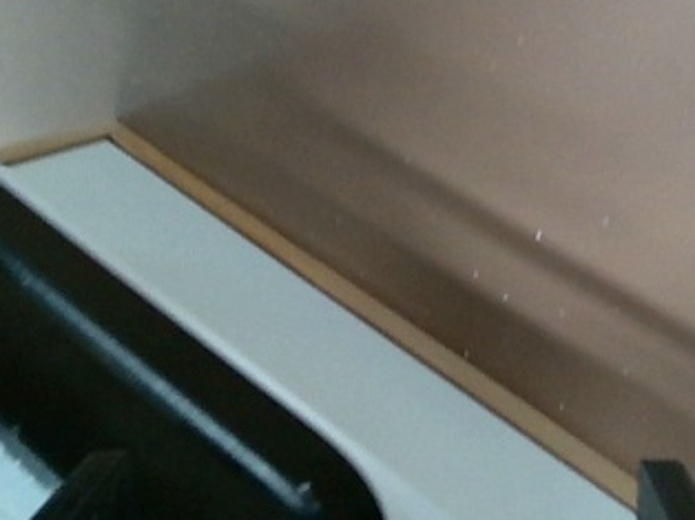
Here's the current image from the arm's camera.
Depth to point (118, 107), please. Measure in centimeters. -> Approximately 38.9 cm.
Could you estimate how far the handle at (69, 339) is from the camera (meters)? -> Approximately 0.167 m.
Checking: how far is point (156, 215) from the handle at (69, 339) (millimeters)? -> Approximately 183 mm.
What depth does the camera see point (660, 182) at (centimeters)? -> Approximately 24.1 cm.
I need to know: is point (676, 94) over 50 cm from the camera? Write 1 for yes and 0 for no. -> 0
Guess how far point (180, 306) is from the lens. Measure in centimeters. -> Approximately 31.0 cm.
